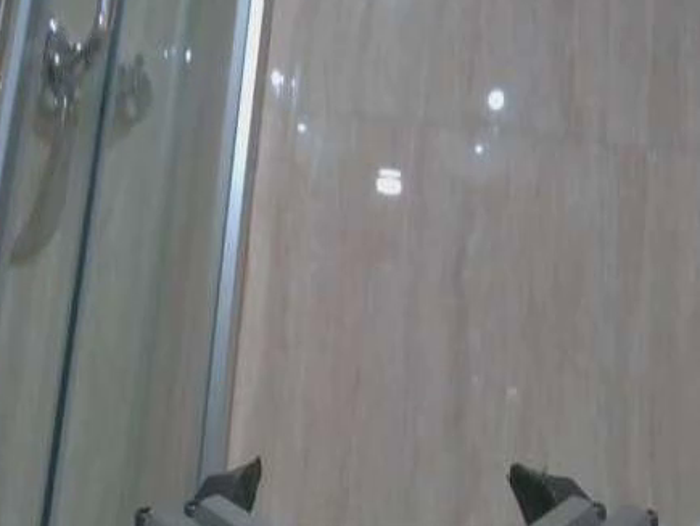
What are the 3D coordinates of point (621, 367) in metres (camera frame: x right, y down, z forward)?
(0.420, 0.122, 0.785)

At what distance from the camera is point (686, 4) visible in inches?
34.94

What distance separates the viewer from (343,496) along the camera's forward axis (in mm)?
772

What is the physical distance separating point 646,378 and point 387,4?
2.066 ft

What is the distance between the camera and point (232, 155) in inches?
33.61

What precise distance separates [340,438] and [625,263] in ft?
1.63

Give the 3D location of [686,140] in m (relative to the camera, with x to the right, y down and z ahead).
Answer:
(0.550, -0.150, 0.845)

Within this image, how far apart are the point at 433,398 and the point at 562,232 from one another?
28.9 cm

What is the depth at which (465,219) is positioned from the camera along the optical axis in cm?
84.5

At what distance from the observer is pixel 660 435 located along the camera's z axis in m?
0.76

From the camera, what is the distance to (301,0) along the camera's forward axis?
3.086 feet

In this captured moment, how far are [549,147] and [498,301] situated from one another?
21.5cm

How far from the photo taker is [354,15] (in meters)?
0.93

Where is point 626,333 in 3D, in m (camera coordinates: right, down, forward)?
(0.431, 0.083, 0.794)

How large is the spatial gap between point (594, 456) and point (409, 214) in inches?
15.78

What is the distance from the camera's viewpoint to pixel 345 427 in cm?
79.3

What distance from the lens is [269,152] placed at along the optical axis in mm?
893

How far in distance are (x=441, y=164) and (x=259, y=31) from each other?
0.35 metres
